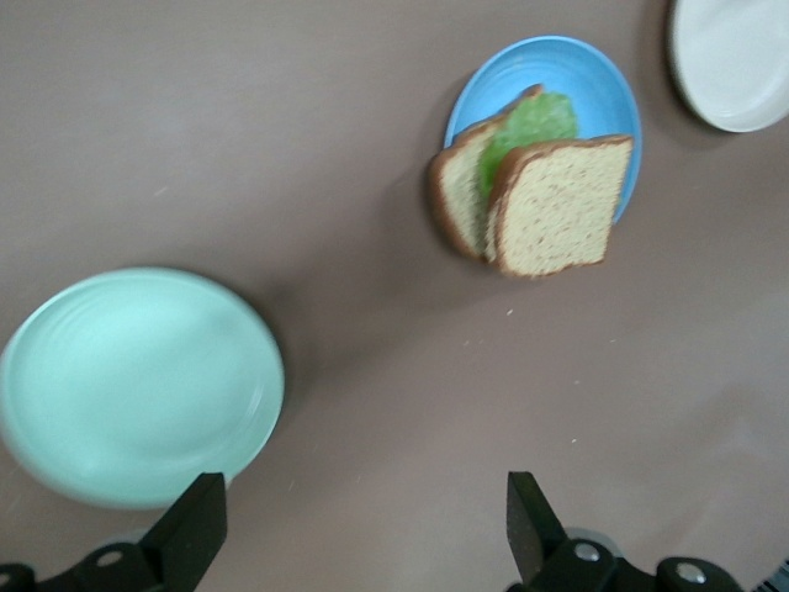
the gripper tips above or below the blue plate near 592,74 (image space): below
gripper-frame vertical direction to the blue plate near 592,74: up
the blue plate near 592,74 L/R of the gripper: right
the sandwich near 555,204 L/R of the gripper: right
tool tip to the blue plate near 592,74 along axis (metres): 0.292
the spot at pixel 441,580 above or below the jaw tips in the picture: below
